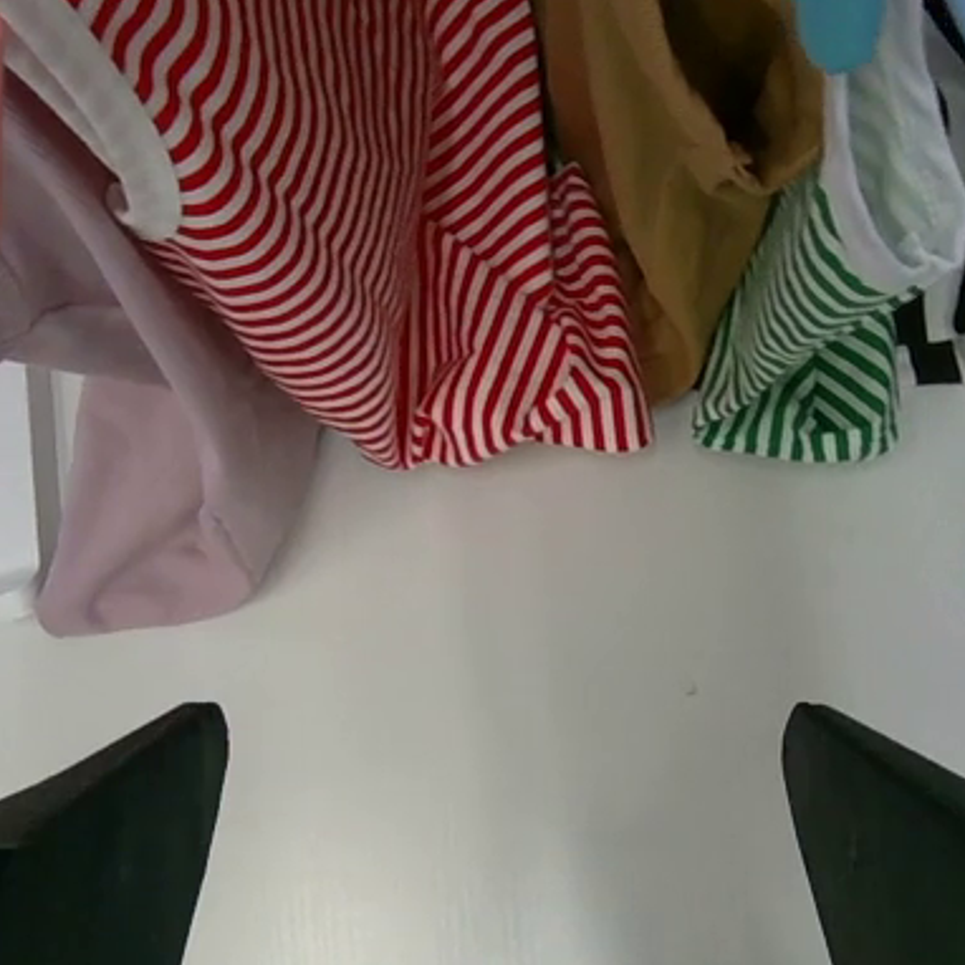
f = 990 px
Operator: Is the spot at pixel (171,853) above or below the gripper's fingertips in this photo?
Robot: Below.
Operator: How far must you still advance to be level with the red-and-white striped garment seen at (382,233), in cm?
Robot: 24
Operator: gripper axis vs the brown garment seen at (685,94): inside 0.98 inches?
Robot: Nope.
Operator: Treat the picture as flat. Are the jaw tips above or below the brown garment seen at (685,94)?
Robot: Below.
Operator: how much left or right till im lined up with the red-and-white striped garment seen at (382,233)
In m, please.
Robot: left: 0.04
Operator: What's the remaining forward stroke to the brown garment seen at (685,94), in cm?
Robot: 16
